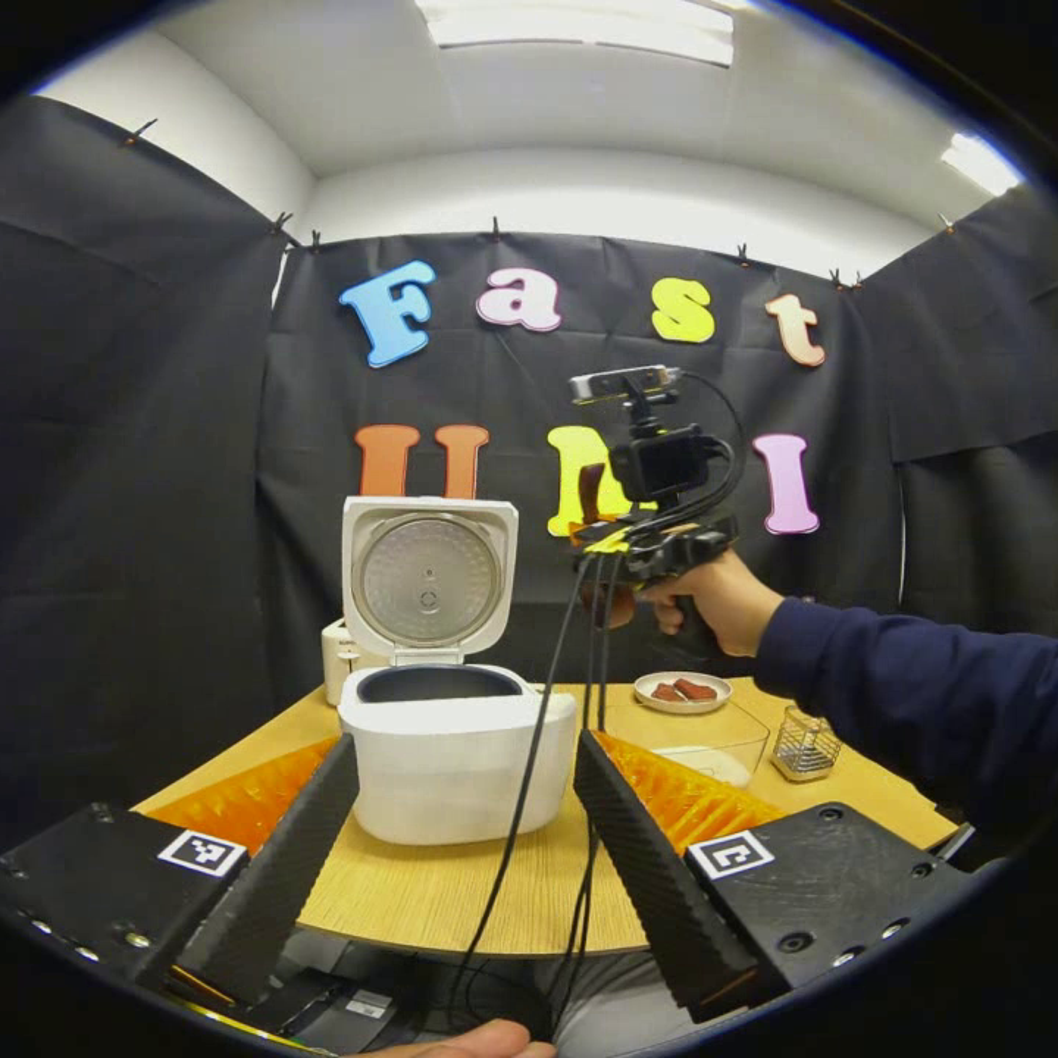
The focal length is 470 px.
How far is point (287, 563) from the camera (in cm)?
104.1
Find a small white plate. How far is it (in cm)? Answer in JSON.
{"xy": [660, 678], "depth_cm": 89.2}
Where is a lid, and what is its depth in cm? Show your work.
Position in the image: (425, 545)
Opposite edges: (343, 580), (512, 580)
Size in pixels = 512 - 343 = 169 px
Real size ≈ 22.0 cm
Depth = focal length * real size / size in pixels = 470 * 22.0 / 169 = 61.2 cm
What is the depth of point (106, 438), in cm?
64.9
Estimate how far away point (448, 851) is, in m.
0.36
